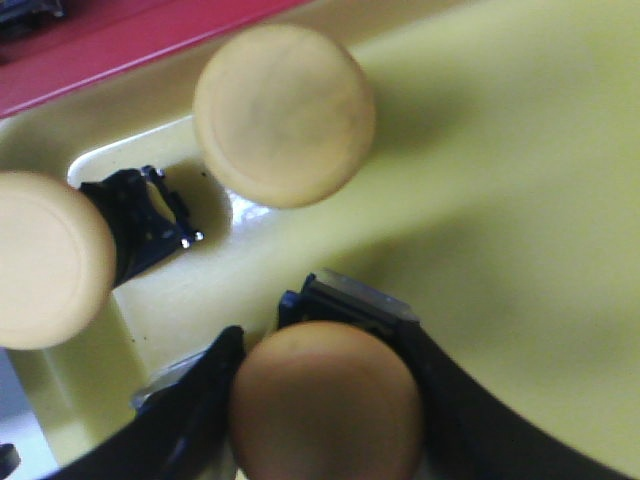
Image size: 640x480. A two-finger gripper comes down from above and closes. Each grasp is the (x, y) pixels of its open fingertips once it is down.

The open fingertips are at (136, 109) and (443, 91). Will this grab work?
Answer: Yes

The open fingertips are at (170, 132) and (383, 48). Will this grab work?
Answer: Yes

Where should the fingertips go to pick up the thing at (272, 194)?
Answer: [[184, 177], [400, 87]]

